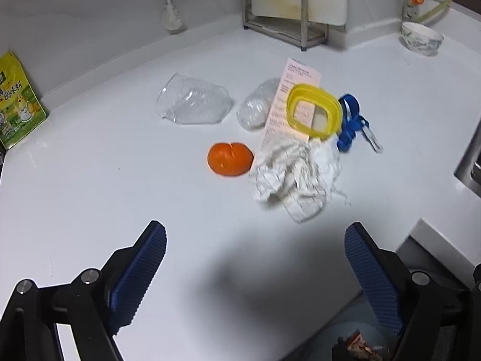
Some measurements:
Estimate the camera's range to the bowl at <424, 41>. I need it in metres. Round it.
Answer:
0.47 metres.
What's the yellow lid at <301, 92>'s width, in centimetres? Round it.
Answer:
7 centimetres.
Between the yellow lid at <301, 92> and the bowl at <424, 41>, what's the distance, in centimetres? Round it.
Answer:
42 centimetres.
